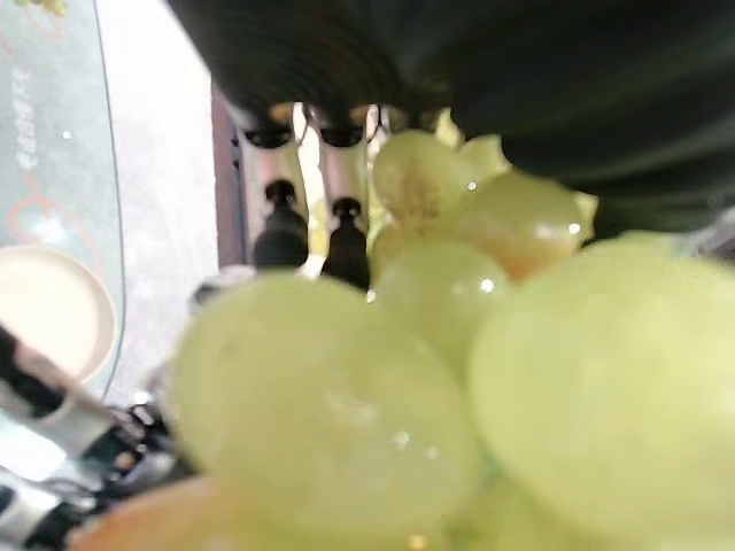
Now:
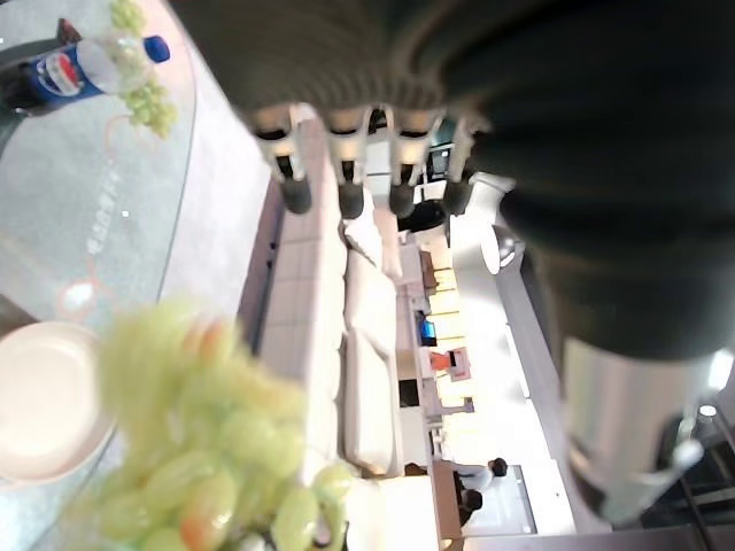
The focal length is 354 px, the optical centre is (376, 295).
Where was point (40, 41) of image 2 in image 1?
out of view
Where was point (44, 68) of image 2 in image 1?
out of view
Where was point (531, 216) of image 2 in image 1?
on the gripper
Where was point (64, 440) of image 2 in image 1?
[74, 357]
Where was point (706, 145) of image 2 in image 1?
on the gripper
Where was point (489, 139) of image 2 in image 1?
on the gripper
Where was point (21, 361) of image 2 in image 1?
out of view
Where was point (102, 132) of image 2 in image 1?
out of view
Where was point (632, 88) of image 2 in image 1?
on the gripper
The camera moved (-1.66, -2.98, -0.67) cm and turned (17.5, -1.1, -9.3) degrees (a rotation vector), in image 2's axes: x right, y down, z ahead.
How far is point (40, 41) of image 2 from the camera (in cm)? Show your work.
In image 1: out of view, so can't triangulate
Depth by eye ~ 47.9 cm
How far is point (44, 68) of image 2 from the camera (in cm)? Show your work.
In image 1: out of view, so can't triangulate
Depth by eye ~ 42.7 cm
